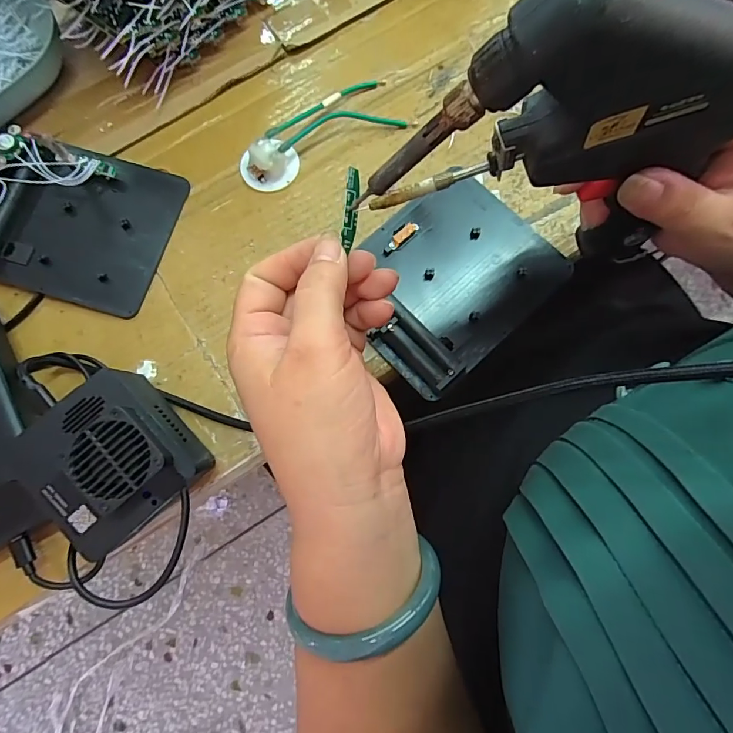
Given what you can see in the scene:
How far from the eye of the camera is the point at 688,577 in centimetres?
14.4

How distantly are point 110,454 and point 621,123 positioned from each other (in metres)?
0.254

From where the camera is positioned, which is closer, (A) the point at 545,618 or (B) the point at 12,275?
(A) the point at 545,618

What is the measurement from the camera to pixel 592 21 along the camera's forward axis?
4.60 inches

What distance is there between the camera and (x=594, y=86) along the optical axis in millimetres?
139

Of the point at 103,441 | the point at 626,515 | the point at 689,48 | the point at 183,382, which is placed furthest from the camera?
the point at 183,382

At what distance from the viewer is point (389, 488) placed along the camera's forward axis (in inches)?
7.33

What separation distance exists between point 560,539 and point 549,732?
2.44 inches

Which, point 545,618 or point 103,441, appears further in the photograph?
point 103,441

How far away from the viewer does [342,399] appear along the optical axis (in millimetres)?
164

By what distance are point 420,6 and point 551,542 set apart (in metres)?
0.403

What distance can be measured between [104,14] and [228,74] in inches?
3.39

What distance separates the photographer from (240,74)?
1.103 feet

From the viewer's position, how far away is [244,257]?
0.305 meters

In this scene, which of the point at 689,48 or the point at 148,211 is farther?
the point at 148,211

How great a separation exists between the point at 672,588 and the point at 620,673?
0.106 feet

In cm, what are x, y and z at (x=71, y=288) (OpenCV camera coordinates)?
(-20.3, -5.4, 29.0)

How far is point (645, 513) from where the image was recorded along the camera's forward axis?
164 millimetres

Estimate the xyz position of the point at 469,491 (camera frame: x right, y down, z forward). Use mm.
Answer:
(66, 82, 296)

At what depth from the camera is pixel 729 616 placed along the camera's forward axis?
13.3 cm

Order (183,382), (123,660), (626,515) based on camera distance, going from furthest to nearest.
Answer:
(123,660)
(183,382)
(626,515)

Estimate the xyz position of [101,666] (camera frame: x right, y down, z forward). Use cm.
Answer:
(-55.1, 62.1, 88.3)

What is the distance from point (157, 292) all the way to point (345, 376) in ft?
0.646
